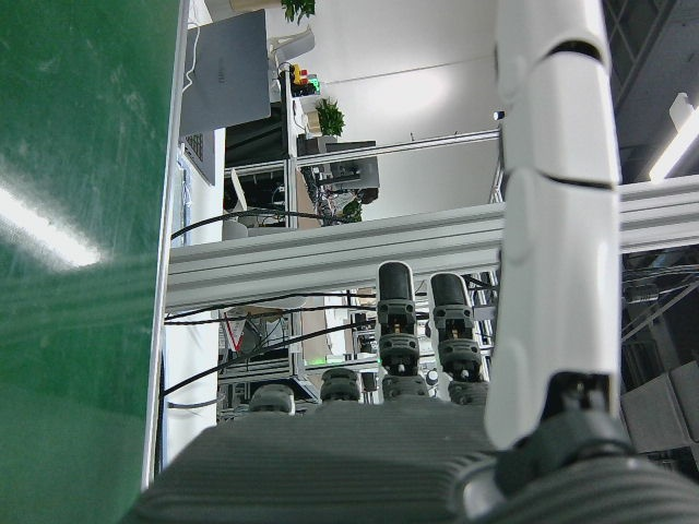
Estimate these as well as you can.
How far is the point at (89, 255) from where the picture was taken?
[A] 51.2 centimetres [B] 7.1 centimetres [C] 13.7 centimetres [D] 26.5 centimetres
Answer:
[D]
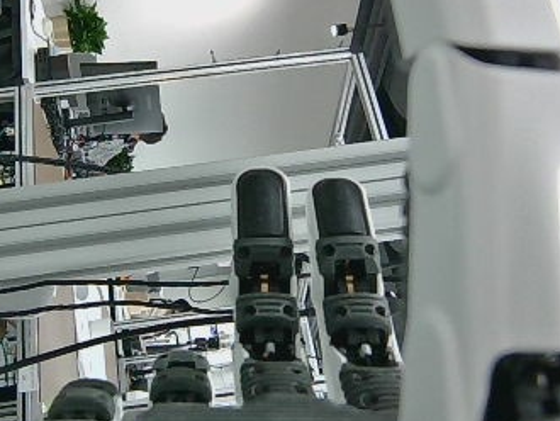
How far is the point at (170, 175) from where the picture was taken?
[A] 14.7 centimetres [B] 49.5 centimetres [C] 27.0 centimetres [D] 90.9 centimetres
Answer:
[B]
